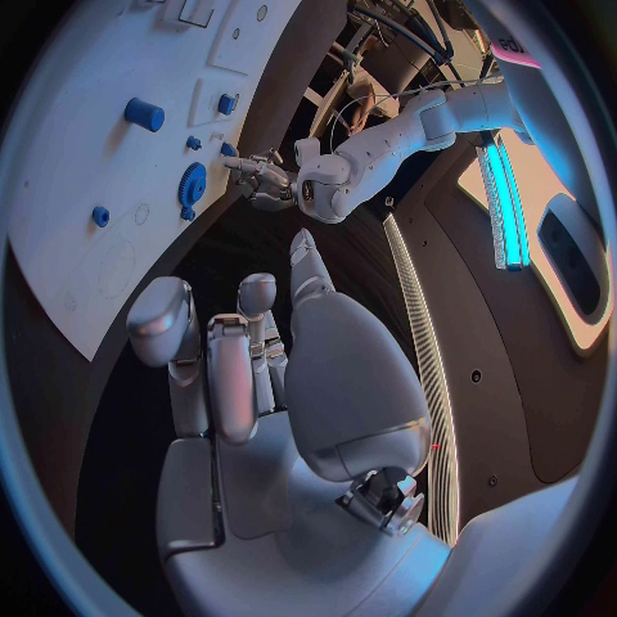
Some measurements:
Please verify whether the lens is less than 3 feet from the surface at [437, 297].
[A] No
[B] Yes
A
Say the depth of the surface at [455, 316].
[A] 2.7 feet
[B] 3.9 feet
B
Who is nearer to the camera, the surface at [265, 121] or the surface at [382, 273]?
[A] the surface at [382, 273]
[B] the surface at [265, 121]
B
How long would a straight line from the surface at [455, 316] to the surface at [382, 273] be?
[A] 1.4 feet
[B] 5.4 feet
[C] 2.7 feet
C
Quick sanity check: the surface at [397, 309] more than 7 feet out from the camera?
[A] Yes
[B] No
B
